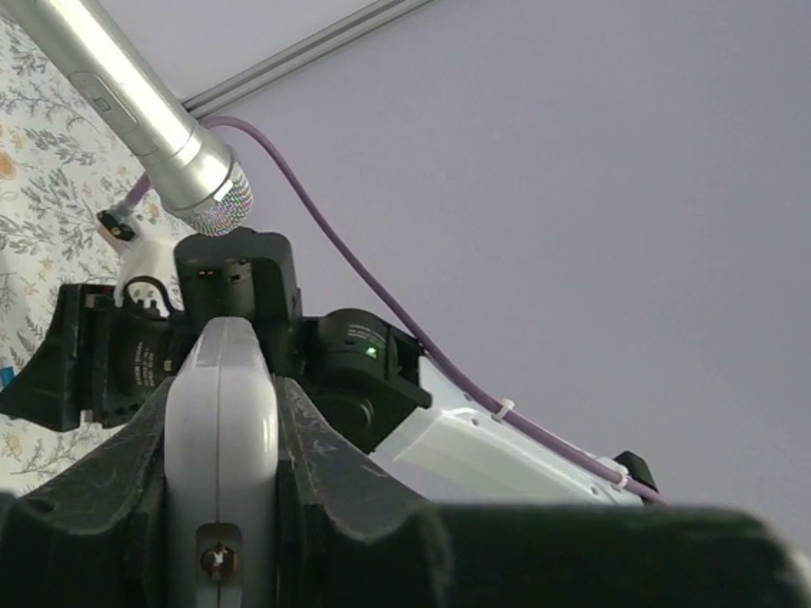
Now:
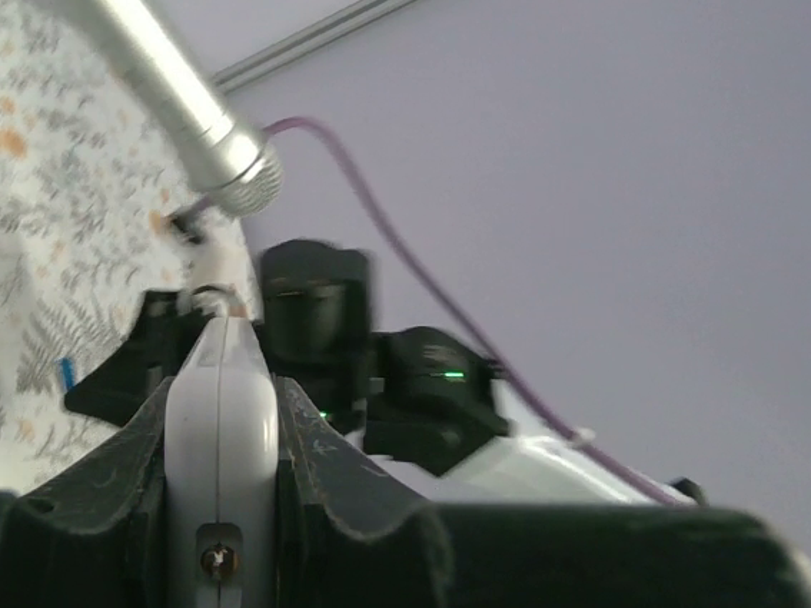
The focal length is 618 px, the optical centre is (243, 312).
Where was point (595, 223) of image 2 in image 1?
[581, 233]
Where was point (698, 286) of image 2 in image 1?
[684, 294]
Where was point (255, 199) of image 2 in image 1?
[226, 218]
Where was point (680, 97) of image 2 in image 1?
[660, 108]
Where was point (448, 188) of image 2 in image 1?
[435, 199]
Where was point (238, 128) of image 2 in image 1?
[206, 148]
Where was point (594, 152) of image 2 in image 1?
[578, 162]
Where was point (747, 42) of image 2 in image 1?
[724, 53]
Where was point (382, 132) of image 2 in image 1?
[370, 145]
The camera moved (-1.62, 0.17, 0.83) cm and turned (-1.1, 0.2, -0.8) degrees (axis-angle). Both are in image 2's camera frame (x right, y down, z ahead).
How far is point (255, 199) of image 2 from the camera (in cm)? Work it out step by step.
Same point in image 1: (226, 218)
Lens distortion: small
With the camera's turn undone = (226, 218) rotated by (1.1, -0.2, 0.8) degrees = (225, 206)
Parallax in x = 225 - 255 = -30 px
Pixels from centre = 225 - 243 = -18 px
Depth = (focal length × move right - pixels from centre × move ahead) / parallax = (618 × (-1.62) - (-18) × 0.83) / (-30) = (-1001.16 - (-14.94)) / (-30) = -986.22 / (-30) = 32.9 cm
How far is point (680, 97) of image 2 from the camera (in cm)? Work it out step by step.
Same point in image 1: (660, 108)
Lens distortion: small
With the camera's turn undone = (660, 108) rotated by (1.1, -0.2, 0.8) degrees = (662, 101)
Parallax in x = 662 - 680 = -18 px
Pixels from centre = 662 - 243 = 419 px
Depth = (focal length × move right - pixels from centre × move ahead) / parallax = (618 × (-1.62) - 419 × 0.83) / (-18) = (-1001.16 - 347.77) / (-18) = -1348.93 / (-18) = 74.9 cm
